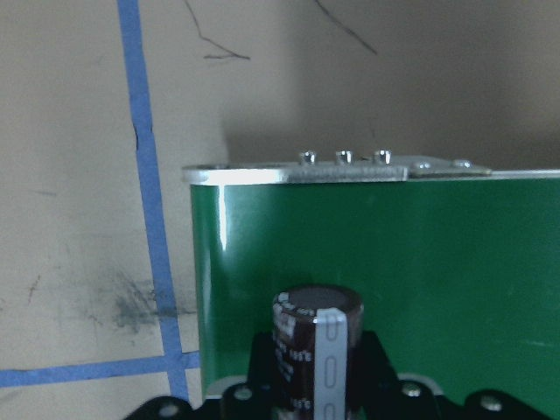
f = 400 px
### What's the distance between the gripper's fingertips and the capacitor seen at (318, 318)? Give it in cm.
3.9 centimetres.

